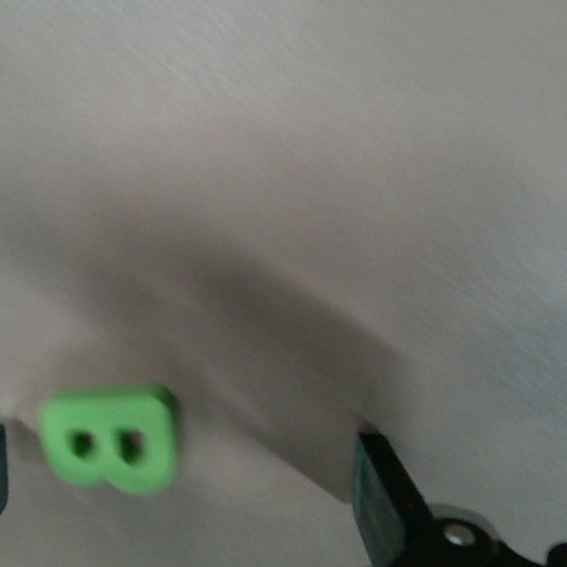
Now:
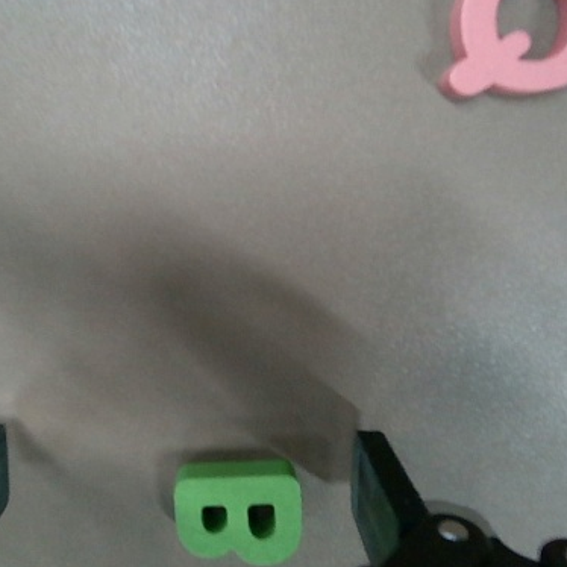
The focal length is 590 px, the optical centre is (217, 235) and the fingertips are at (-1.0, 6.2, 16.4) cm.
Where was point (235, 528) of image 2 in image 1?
[107, 454]
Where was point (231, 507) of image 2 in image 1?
[100, 431]
